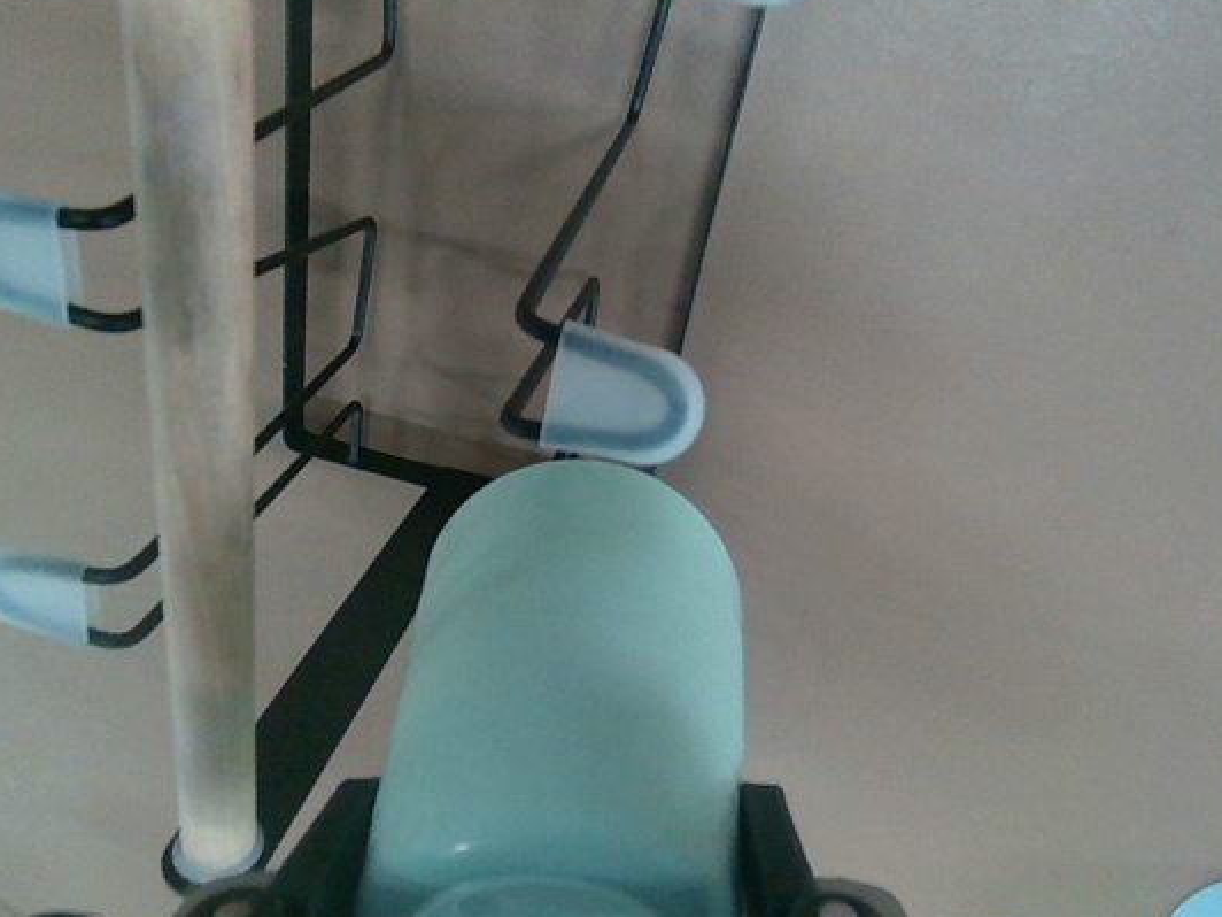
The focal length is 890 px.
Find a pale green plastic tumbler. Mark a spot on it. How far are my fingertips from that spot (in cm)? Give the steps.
Where the fingertips would meet: pixel (567, 826), depth: about 16.4 cm
Pale green plastic tumbler: pixel (552, 883), depth: about 11.6 cm
Forward = object depth - fingertip depth = 11.6 - 16.4 = -4.8 cm
Right of the fingertips: about 0.1 cm
Down from the fingertips: about -1.0 cm
Distance = sqrt(forward^2 + right^2 + down^2) = sqrt((-4.8)^2 + 0.1^2 + (-1.0)^2) = 4.9 cm
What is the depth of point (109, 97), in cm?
27.6
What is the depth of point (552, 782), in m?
0.122
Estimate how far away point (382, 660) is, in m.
0.233
